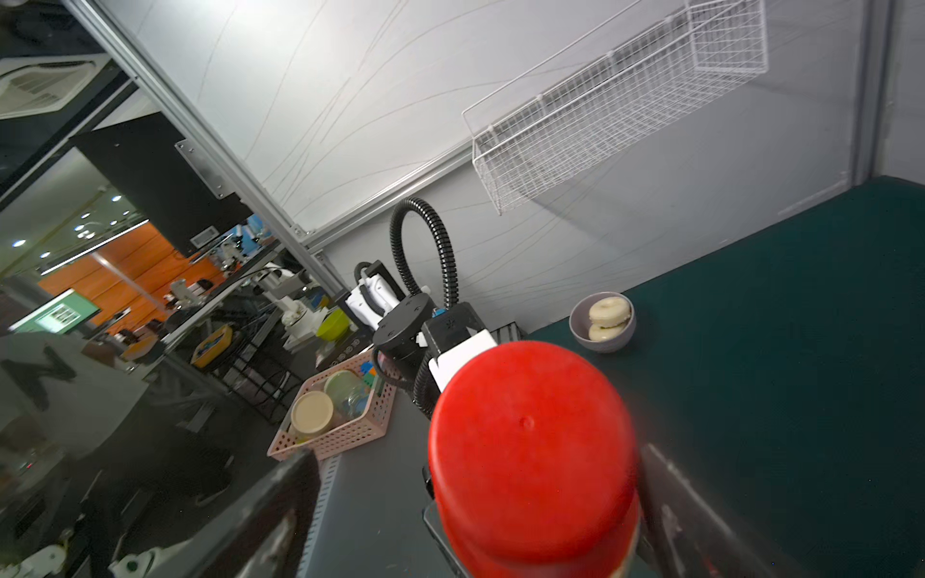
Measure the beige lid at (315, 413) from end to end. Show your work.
Actual size ≈ 9.0 cm
Endpoints: (292, 413), (333, 413)
Size in the image = 333 − 292 = 41 px
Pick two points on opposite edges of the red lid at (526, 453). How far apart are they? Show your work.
Actual size ≈ 6.2 cm
Endpoints: (431, 471), (633, 434)
Size in the image = √((633 − 431)² + (471 − 434)²) = 205 px
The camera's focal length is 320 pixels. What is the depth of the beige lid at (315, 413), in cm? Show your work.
Depth = focal length × actual size ÷ size in the image = 320 × 9.0 ÷ 41 = 70.2 cm
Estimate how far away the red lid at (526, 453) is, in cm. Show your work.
Depth = focal length × actual size ÷ size in the image = 320 × 6.2 ÷ 205 = 9.7 cm
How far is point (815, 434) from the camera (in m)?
0.39
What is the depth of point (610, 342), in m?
0.55
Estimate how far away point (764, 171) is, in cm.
61.9
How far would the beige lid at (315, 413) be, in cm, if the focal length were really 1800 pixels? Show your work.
Depth = focal length × actual size ÷ size in the image = 1800 × 9.0 ÷ 41 = 395.1 cm
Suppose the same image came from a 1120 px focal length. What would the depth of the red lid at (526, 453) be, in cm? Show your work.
Depth = focal length × actual size ÷ size in the image = 1120 × 6.2 ÷ 205 = 33.9 cm
